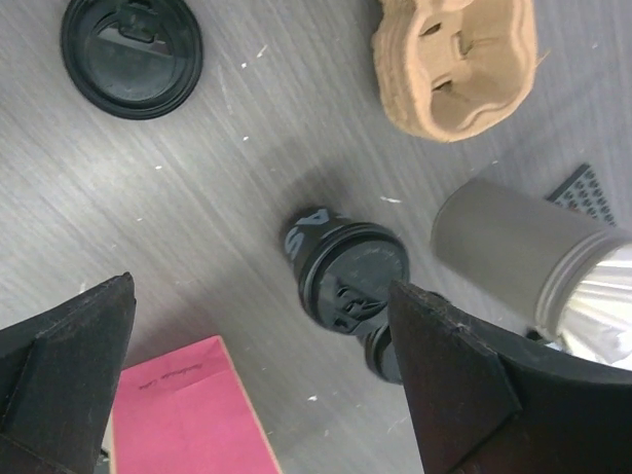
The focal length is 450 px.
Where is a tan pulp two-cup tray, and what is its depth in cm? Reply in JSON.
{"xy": [456, 34], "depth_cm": 33.9}
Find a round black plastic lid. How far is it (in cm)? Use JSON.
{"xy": [132, 44], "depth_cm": 30.3}
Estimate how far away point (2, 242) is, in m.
0.334
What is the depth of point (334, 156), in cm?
39.4
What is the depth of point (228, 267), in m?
0.404
